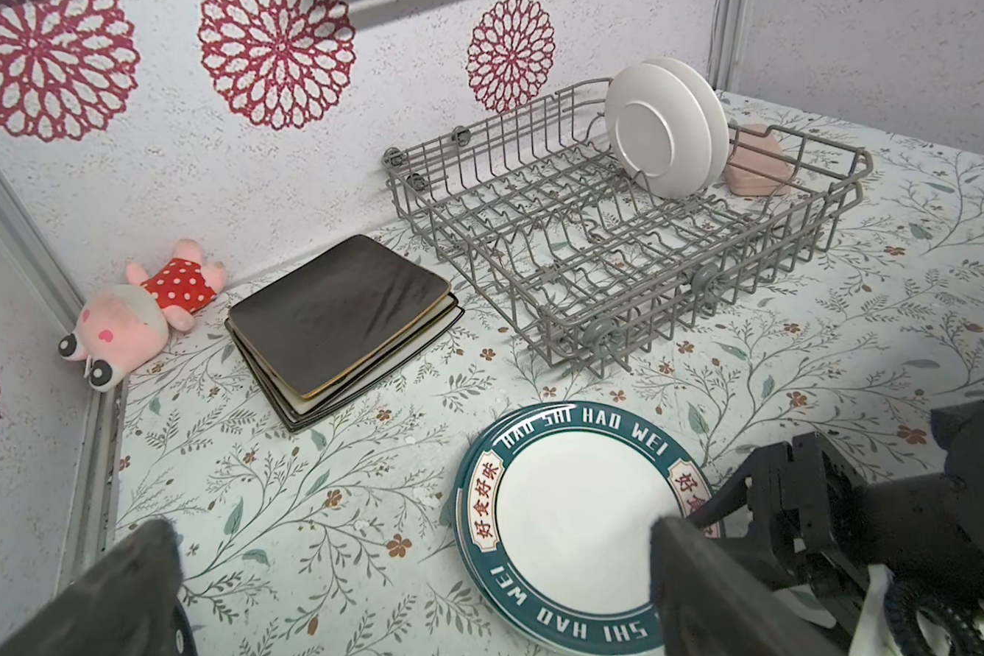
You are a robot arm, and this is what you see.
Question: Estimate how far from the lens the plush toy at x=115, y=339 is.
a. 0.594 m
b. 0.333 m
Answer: a

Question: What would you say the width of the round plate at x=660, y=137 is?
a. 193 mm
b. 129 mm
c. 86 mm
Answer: b

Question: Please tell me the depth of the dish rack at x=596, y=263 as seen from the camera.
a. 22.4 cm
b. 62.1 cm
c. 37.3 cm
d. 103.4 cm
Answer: b

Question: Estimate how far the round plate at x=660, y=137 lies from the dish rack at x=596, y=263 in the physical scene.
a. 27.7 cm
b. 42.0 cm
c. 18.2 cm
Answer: c

